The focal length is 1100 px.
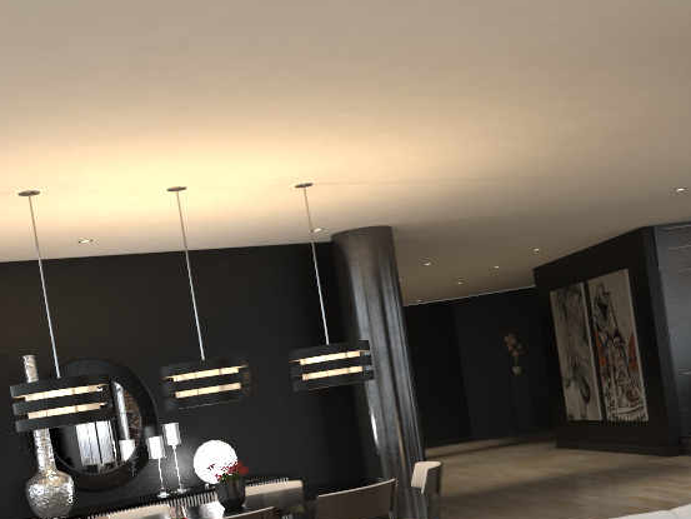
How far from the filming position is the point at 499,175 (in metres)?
8.11

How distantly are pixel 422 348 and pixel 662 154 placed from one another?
506 inches

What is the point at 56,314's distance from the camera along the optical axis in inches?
346

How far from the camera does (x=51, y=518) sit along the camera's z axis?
795 cm

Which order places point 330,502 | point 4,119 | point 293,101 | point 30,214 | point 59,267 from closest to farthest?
1. point 4,119
2. point 293,101
3. point 330,502
4. point 30,214
5. point 59,267

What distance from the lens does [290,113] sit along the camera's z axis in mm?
5482

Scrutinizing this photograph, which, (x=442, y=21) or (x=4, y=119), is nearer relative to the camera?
(x=442, y=21)

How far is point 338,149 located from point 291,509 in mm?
2068

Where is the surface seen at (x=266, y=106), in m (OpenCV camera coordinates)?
(-0.36, -0.69, 5.31)

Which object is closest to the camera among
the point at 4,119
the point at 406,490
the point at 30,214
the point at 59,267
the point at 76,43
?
the point at 76,43

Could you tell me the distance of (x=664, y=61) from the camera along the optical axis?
5.56 metres

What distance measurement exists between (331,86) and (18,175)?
6.09 ft

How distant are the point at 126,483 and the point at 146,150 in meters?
3.89

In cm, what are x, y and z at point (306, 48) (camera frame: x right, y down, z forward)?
(-15, -82, 452)

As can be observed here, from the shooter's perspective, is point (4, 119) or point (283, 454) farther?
point (283, 454)

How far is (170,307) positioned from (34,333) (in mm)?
1169

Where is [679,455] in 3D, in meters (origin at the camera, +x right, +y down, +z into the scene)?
(3.94, 2.29, 12.74)

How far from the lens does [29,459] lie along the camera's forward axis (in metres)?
8.44

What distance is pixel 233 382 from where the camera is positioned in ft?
21.4

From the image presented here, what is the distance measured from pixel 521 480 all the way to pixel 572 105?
24.0 feet

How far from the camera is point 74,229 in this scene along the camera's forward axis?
7.73 meters

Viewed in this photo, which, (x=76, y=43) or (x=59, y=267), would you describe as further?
(x=59, y=267)

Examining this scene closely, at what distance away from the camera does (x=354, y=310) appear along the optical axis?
9669 millimetres
